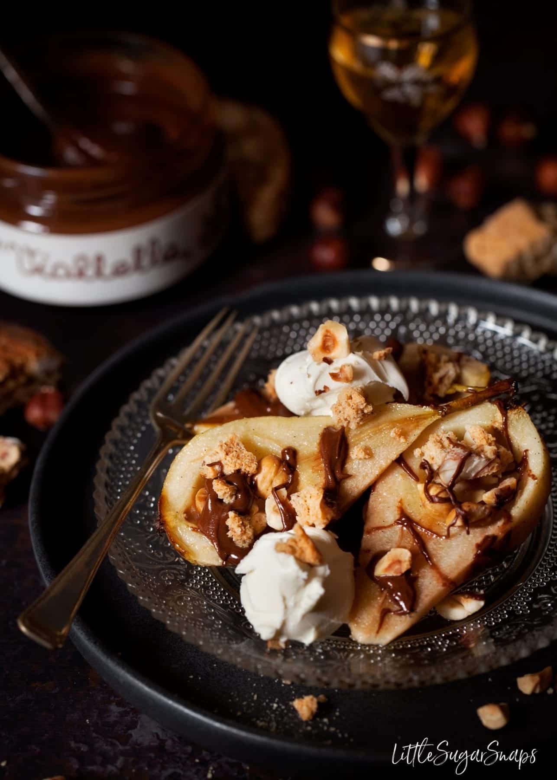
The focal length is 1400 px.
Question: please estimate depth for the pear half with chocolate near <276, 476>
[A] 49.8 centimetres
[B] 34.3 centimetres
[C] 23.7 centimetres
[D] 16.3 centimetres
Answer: [A]

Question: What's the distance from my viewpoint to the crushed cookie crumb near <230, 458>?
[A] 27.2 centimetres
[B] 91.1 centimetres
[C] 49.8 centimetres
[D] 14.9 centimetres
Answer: [C]

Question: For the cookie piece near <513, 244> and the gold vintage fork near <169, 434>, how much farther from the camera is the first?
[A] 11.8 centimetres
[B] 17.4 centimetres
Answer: [A]

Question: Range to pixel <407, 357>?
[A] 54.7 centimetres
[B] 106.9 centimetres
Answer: [A]

